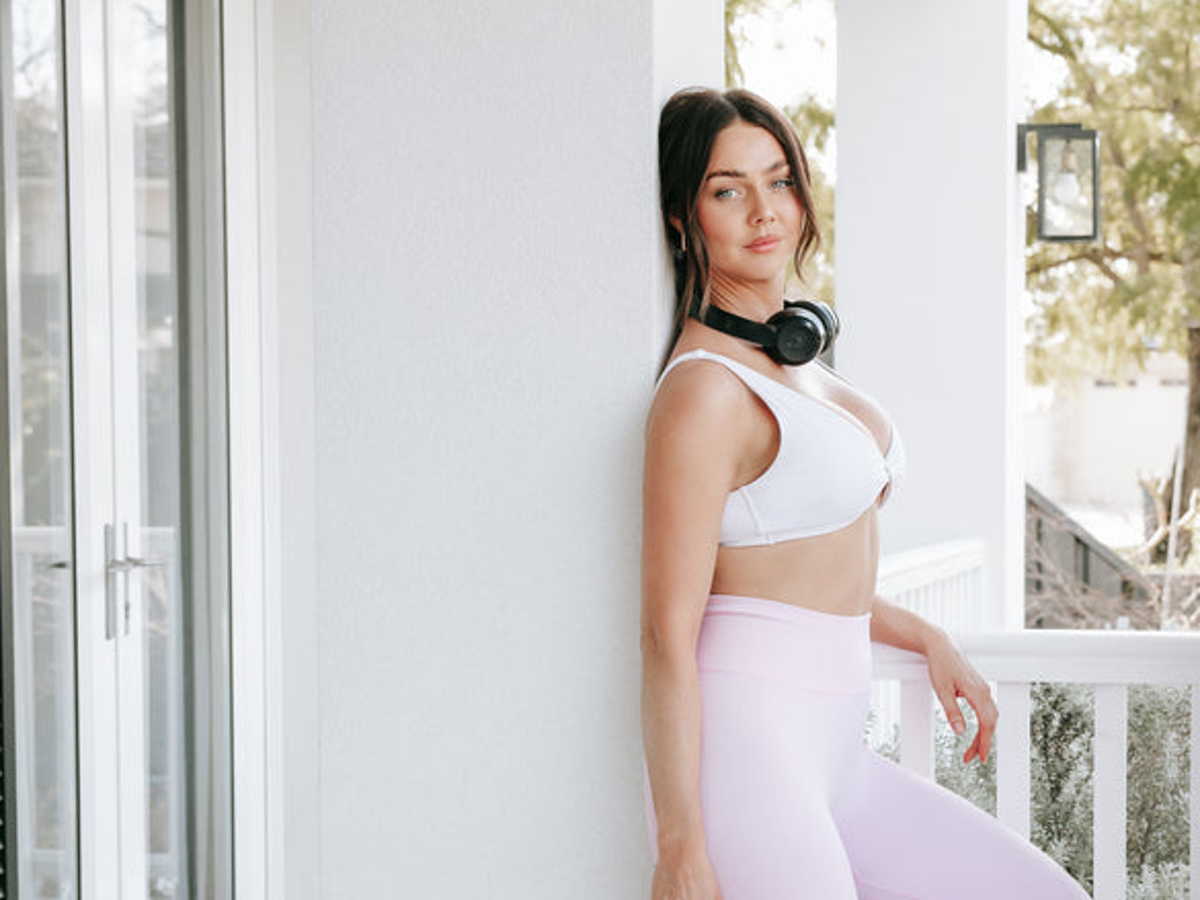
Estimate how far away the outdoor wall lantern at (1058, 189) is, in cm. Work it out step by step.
Edge pixels: (1058, 122), (1058, 242)
True size: about 34.0 cm
Size in the image = 242 - 122 = 120 px
Focal length: about 2420 px
Distance from the camera = focal length * true size / size in the image = 2420 * 34.0 / 120 = 685.7 cm
